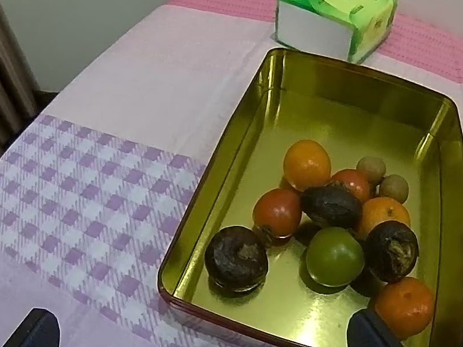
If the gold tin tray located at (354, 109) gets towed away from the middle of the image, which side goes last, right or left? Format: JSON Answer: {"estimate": "left"}
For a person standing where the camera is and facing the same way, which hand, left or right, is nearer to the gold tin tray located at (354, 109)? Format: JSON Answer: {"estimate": "right"}
